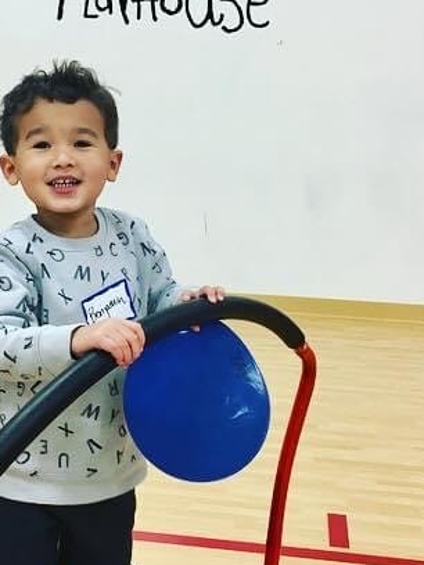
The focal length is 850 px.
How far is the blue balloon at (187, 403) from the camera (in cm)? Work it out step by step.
Edge pixels: (206, 325), (206, 483)
Physical size ≈ 22.5 cm
Size in pixels = 483 - 325 = 158 px
Distance = focal length * physical size / size in pixels = 850 * 22.5 / 158 = 121.0 cm
